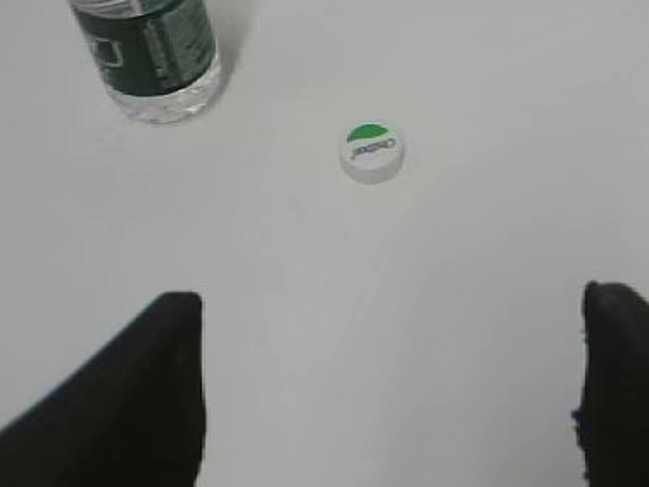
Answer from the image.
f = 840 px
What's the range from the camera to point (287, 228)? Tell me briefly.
Point (287, 228) sits about 41.1 cm away.

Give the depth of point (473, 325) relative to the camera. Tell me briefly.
Roughly 37.9 cm from the viewpoint.

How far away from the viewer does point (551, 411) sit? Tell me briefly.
Roughly 35.6 cm from the viewpoint.

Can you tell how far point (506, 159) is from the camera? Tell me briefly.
The depth is 42.2 cm.

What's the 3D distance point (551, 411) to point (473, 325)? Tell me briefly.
Close to 5.0 cm.

